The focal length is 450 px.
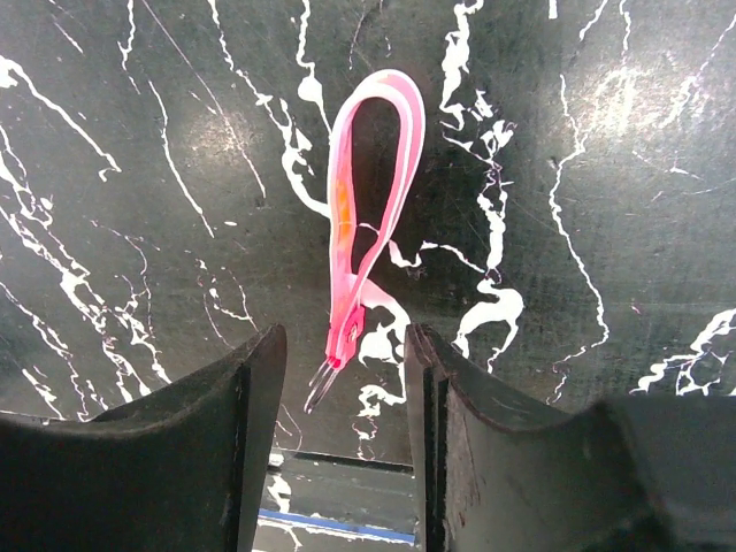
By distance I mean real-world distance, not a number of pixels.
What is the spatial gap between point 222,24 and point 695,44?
11.6cm

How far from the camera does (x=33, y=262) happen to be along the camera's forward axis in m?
0.199

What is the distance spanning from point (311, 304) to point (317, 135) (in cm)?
6.6

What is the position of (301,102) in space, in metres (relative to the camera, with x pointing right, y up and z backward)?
(-0.019, 0.051, -0.129)

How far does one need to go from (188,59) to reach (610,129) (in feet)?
0.386

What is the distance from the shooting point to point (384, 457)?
0.729 ft

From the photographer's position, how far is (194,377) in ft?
0.310

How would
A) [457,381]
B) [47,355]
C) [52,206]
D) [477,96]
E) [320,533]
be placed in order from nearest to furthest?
1. [457,381]
2. [477,96]
3. [52,206]
4. [47,355]
5. [320,533]

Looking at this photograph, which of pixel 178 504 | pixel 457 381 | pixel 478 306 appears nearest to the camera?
pixel 178 504

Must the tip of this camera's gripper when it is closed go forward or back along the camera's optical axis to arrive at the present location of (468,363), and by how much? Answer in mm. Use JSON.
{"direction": "back", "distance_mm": 45}

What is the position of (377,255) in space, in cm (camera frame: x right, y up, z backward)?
(0.3, 0.8, -15.1)

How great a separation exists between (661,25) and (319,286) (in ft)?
0.404

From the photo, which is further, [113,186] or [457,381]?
[113,186]

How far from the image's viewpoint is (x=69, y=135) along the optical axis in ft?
0.507

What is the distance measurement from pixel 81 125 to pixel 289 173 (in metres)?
0.075

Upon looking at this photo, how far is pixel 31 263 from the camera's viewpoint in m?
0.200

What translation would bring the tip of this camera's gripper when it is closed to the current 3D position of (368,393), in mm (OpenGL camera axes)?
(8, -33, -47)

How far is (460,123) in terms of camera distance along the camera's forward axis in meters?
0.123

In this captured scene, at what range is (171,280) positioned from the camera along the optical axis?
0.604 ft

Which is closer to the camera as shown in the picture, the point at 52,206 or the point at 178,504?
the point at 178,504

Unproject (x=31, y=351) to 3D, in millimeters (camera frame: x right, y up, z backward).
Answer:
(-182, -38, -242)

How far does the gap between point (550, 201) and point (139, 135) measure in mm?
132

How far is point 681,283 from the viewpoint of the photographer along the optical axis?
13.4 cm

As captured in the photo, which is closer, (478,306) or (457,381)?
(457,381)

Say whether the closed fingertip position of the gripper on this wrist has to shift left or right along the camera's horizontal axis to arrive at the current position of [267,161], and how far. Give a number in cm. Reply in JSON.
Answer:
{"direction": "left", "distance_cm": 2.4}

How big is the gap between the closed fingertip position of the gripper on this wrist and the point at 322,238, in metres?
0.032

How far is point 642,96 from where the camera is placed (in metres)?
0.109
